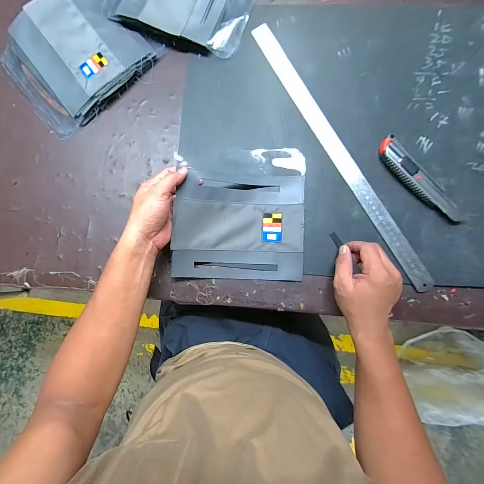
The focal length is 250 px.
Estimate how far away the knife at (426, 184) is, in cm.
40.3
